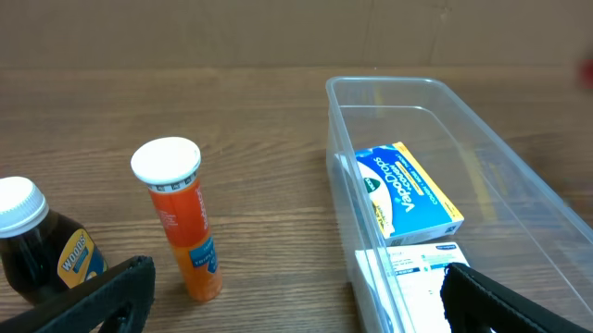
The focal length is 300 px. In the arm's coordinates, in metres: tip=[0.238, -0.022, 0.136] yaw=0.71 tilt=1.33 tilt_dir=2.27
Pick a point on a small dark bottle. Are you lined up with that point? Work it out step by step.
Small dark bottle: at (52, 258)
Going straight down, the gripper lands: below the picture
Error right in the picture: about -0.143 m
Error up in the picture: about 0.049 m
Picture right, in the arm's axes = (cos(yaw), sin(yaw)) = (cos(0.71), sin(0.71)) = (0.758, 0.652)
Picture up, in the arm's axes = (-sin(yaw), cos(yaw)) = (-0.652, 0.758)
Move = error right * picture right + error up * picture up = -0.143 * (0.758, 0.652) + 0.049 * (-0.652, 0.758) = (-0.140, -0.056) m
New position = tip + move = (0.238, -0.022) + (-0.140, -0.056) = (0.098, -0.078) m
Distance to move = sqrt((-0.140)^2 + (-0.056)^2) = 0.151 m
Lined up (within 0.02 m)? 0.151 >= 0.02, so no
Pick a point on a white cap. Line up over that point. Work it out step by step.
White cap: at (23, 204)
Going straight down, the gripper lands: below the picture
Error right in the picture: about -0.145 m
Error up in the picture: about 0.057 m
Picture right, in the arm's axes = (cos(yaw), sin(yaw)) = (cos(0.71), sin(0.71)) = (0.758, 0.652)
Picture up, in the arm's axes = (-sin(yaw), cos(yaw)) = (-0.652, 0.758)
Move = error right * picture right + error up * picture up = -0.145 * (0.758, 0.652) + 0.057 * (-0.652, 0.758) = (-0.147, -0.051) m
New position = tip + move = (0.238, -0.022) + (-0.147, -0.051) = (0.091, -0.073) m
Distance to move = sqrt((-0.147)^2 + (-0.051)^2) = 0.156 m
Already lined up (within 0.02 m)? 0.156 >= 0.02, so no
